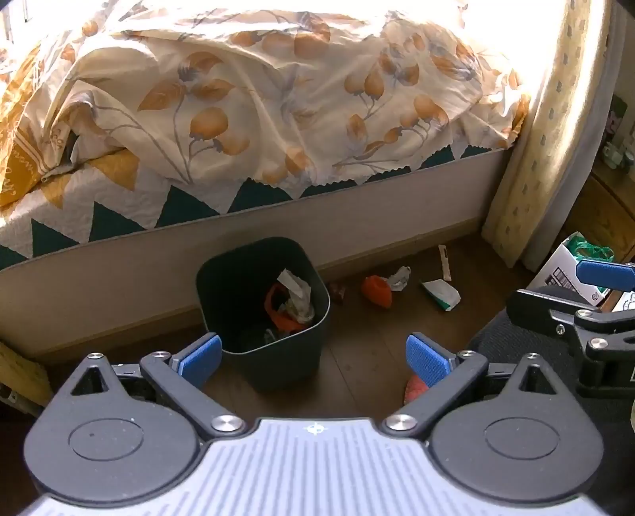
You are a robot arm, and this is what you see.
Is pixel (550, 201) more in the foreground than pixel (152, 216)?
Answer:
nope
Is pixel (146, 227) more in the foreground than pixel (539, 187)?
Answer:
yep
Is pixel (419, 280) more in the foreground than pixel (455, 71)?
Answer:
nope
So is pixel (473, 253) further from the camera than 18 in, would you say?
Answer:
yep
